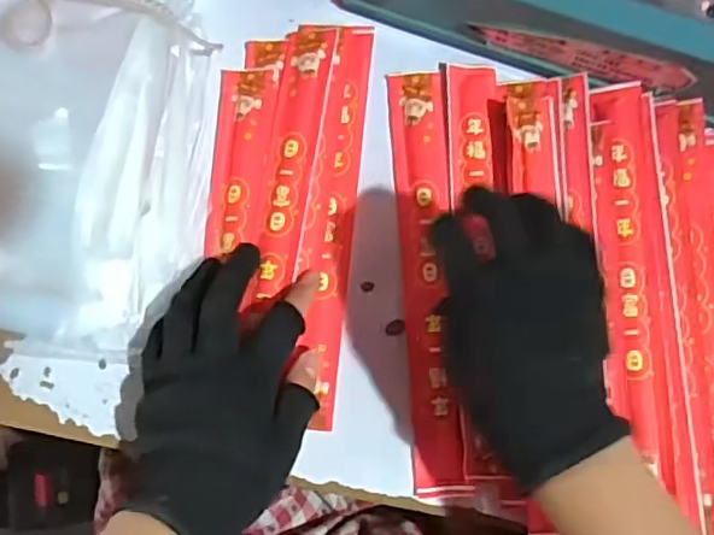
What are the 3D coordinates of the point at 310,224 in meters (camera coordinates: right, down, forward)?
(-0.030, -0.027, 0.430)

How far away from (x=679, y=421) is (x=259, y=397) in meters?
0.241

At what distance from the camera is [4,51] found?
15.63 inches

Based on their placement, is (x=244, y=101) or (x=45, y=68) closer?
(x=45, y=68)

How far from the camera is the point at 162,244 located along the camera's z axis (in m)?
0.425

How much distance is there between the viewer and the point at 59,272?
0.387m

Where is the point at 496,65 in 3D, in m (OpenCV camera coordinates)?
(0.098, -0.142, 0.472)

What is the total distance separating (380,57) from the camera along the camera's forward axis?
0.468m

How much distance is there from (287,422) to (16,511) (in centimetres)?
41.3

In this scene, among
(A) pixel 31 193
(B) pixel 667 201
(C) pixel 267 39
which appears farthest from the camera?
(C) pixel 267 39

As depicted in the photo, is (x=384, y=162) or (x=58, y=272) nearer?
(x=58, y=272)

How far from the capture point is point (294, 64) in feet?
1.502

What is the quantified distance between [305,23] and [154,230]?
181mm

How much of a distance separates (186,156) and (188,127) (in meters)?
0.022

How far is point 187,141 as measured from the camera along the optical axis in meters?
0.444

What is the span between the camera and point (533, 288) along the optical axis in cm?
33.0

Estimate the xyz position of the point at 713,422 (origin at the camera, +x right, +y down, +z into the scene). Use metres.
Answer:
(0.204, 0.089, 0.385)

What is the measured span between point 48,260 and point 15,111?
89 mm

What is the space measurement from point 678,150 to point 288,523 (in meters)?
0.339

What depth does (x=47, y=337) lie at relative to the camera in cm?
41.2

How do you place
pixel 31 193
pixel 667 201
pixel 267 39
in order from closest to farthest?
pixel 31 193, pixel 667 201, pixel 267 39

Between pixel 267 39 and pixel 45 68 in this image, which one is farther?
pixel 267 39

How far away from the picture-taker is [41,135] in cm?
38.2
